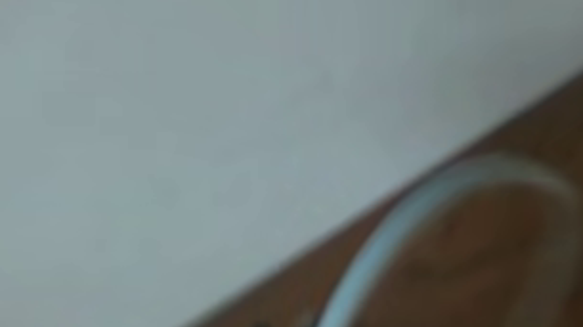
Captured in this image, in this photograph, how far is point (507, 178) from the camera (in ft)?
1.64

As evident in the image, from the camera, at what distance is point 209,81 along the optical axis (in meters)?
0.41

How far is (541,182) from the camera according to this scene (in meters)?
0.48

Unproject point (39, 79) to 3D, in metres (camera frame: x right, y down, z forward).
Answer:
(-0.156, -0.052, 0.377)

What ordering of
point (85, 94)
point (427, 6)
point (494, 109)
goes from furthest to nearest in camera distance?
point (494, 109) > point (427, 6) > point (85, 94)

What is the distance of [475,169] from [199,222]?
23.1 cm

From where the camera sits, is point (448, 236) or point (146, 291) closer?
point (448, 236)

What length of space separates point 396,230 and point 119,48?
278mm

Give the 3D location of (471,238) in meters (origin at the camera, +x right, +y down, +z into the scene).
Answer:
(0.140, 0.058, 0.490)

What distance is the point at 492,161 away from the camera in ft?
1.69

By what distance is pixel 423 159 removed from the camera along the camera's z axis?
532 millimetres

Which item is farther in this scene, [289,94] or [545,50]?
[545,50]

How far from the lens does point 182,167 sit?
1.506 ft

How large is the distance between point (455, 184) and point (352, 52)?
0.530 feet

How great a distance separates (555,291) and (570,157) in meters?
0.11

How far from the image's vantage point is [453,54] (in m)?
0.46

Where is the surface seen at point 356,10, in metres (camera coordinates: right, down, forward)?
(0.043, -0.101, 0.408)

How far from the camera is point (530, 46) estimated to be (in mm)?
476

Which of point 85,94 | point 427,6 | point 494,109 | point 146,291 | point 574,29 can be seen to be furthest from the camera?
point 146,291

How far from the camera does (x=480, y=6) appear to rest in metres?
0.43

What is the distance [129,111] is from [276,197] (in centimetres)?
15.2

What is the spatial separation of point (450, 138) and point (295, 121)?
14.4 cm
